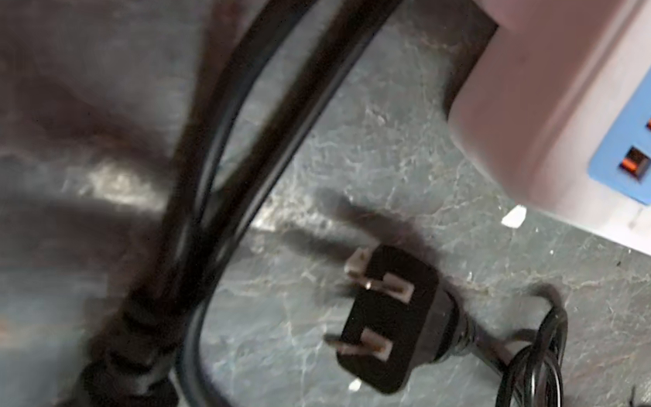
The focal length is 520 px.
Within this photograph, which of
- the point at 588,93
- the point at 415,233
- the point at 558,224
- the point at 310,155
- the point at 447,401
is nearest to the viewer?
the point at 588,93

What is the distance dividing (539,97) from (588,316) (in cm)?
13.7

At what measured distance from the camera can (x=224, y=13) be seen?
88 mm

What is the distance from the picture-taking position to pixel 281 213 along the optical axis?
0.115 meters

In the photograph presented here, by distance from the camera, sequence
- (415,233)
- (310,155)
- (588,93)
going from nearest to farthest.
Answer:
(588,93) < (310,155) < (415,233)

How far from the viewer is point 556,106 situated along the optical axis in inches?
3.44

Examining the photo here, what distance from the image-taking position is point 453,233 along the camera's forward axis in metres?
0.137

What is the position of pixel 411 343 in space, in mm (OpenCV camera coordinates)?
(20, 29, 118)

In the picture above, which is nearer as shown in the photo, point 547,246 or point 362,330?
point 362,330

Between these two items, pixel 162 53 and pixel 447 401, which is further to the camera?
pixel 447 401

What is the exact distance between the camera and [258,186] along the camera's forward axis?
104mm

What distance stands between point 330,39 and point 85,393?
2.81 inches

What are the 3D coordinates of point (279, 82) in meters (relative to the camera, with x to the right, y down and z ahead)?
(-0.007, -0.021, 0.098)

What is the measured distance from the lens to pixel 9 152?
91 millimetres

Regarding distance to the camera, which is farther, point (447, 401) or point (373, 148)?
point (447, 401)

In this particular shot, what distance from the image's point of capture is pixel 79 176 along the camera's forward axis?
9.7 cm

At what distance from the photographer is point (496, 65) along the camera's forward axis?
3.94 inches

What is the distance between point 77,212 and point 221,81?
0.032 m

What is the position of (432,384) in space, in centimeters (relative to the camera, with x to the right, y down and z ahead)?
(3.6, 5.4, 17.3)

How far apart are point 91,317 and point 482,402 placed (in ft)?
0.451

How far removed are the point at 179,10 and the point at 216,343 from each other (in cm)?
7.0

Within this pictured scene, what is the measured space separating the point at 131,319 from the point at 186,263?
0.039 ft

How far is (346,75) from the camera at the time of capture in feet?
0.318
